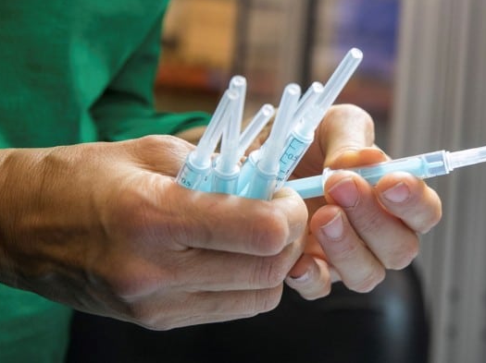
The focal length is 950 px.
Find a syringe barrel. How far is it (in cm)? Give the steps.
Location: (379, 171)
Edges: (288, 186), (445, 160)
Size in the image = sqrt((445 - 288)^2 + (186 - 160)^2) = 159 px
Real size ≈ 7.0 cm
Depth = focal length * real size / size in the image = 950 * 7.0 / 159 = 41.8 cm
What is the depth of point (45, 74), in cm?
50.5
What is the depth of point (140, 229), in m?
0.344
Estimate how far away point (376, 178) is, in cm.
41.9
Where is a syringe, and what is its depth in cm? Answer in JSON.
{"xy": [425, 163], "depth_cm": 41.1}
